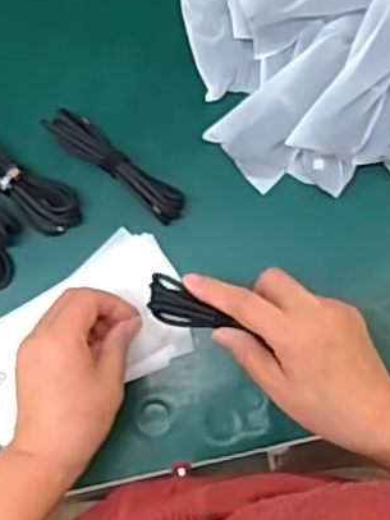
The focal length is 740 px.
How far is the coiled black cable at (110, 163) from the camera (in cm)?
53.5
